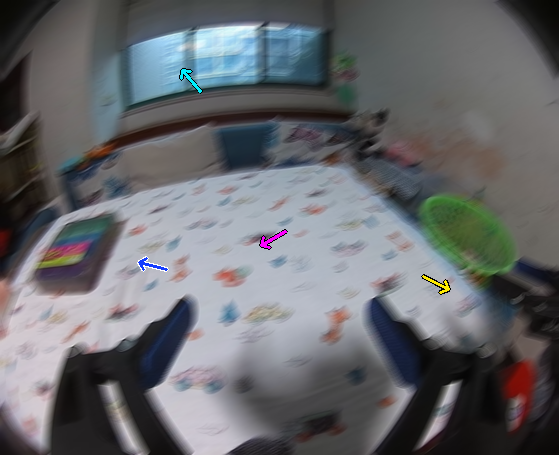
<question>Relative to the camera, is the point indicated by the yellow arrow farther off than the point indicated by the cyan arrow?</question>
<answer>no</answer>
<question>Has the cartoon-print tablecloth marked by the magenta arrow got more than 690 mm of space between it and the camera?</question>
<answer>no</answer>
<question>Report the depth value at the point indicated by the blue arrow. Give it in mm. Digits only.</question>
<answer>311</answer>
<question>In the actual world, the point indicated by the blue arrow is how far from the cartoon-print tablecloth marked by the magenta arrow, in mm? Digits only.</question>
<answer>215</answer>
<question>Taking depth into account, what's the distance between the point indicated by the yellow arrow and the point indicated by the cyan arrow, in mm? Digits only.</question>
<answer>2339</answer>
